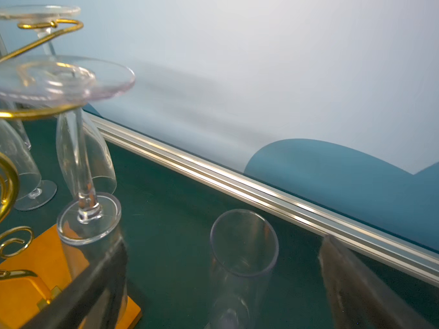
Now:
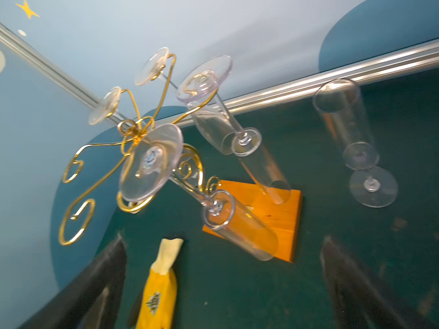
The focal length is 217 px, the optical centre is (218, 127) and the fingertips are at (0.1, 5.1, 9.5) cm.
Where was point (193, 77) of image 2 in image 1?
[54, 63]
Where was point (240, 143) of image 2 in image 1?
[81, 217]
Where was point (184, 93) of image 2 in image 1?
[14, 74]
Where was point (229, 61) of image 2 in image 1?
[128, 79]
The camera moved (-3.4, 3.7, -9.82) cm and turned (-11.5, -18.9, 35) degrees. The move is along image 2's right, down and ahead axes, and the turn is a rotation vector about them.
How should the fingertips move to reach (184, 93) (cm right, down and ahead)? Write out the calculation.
Match in image 1: (14, 74)
Lens distortion: small
Corrected for the turn = (14, 74) rotated by (11.5, 18.9, -35) degrees = (109, 130)
Disparity in x = 109 - 184 = -75 px
Pixels from centre = 109 - 218 = -109 px
Depth = (focal length * move right - pixels from centre * move ahead) / disparity = (217 * (-3.4) - (-109) * (-9.82)) / (-75) = (-737.8 - 1070.38) / (-75) = -1808.18 / (-75) = 24.1 cm
Right of the camera ≈ -3.7 cm
Down from the camera ≈ -3.6 cm
Offset = (right, down, depth) - fingertips = (-3.7, -3.6, 24.1) - (0.1, 5.1, 9.5) = (-3.8, -8.7, 14.6) cm
Would the fingertips close on that exact spot? no
